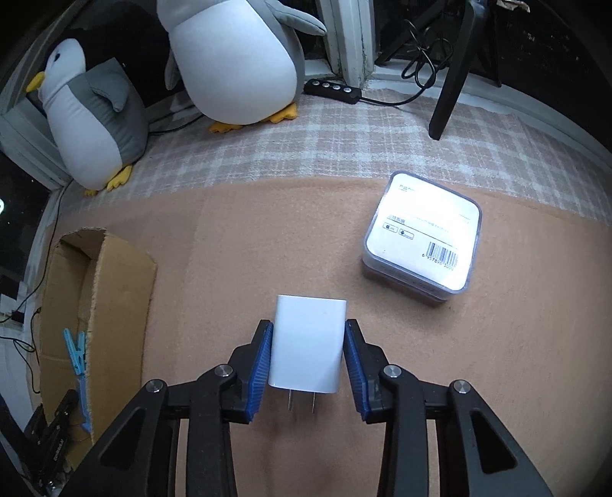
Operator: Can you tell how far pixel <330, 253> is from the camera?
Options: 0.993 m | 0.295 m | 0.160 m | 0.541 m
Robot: 0.160 m
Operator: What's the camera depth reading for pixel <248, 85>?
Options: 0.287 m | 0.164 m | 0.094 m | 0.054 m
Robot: 0.164 m
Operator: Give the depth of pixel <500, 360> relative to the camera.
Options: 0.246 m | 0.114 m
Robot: 0.114 m
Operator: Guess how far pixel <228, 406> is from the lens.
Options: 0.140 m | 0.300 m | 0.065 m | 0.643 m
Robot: 0.065 m
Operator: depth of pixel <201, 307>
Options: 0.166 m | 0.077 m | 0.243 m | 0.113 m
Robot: 0.166 m
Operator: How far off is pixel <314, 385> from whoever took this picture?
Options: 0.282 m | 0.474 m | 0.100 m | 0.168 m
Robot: 0.100 m
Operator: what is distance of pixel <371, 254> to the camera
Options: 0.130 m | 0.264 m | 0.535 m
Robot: 0.130 m
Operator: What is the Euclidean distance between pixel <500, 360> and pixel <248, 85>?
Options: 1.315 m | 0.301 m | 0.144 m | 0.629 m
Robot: 0.301 m
